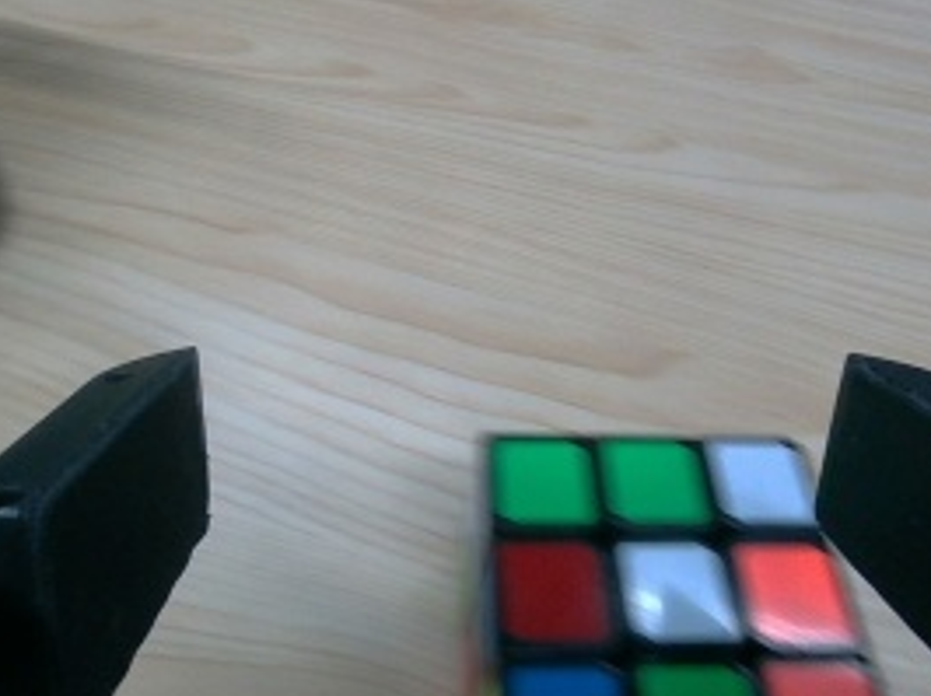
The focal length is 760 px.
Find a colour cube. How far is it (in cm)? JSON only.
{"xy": [670, 662], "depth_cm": 10.7}
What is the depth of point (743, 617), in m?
0.111
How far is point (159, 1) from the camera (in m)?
0.314
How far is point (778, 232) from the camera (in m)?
0.245
